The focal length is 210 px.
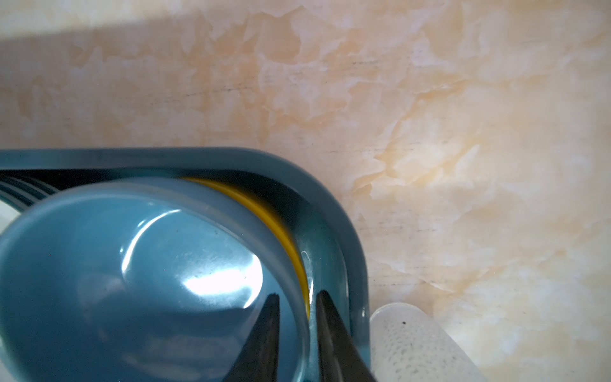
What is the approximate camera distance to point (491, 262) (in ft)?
0.477

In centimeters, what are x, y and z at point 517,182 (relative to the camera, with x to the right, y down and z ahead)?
(13.9, 0.1, 13.4)

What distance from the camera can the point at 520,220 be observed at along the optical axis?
5.45 inches

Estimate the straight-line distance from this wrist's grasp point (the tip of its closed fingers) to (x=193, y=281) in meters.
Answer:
0.063

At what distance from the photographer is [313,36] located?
5.23 inches

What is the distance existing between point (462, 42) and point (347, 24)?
0.067 meters

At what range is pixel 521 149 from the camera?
0.131 m

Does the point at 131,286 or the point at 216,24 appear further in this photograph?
the point at 216,24

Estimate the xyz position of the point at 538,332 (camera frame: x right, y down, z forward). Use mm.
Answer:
(170, 100, 151)

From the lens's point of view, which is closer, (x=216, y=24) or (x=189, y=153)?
(x=189, y=153)

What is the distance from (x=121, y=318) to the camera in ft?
0.357

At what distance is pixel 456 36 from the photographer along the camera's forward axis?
12.4 cm

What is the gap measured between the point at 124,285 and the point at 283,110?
0.421 feet

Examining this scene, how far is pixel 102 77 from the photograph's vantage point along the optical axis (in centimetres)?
15.4

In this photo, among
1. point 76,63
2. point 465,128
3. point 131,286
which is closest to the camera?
point 131,286

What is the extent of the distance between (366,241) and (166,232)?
0.414 ft

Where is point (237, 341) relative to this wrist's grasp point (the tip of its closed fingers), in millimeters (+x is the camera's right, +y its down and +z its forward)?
(-31, 32, 24)

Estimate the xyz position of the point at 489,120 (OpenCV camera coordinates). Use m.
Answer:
(0.117, -0.034, 0.130)

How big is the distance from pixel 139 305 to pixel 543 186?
24.4cm

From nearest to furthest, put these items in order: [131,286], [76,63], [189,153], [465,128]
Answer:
1. [189,153]
2. [131,286]
3. [465,128]
4. [76,63]

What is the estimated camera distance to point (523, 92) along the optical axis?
0.411ft

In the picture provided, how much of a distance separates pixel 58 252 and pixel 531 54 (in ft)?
0.825

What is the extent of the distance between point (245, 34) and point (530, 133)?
184mm

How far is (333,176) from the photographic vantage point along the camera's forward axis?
0.147 meters

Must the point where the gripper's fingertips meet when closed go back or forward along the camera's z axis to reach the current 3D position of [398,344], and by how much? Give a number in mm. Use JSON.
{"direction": "forward", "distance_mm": 29}

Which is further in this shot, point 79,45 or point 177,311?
point 79,45

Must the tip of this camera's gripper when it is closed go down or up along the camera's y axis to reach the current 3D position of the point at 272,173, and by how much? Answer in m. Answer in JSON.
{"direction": "up", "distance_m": 0.053}
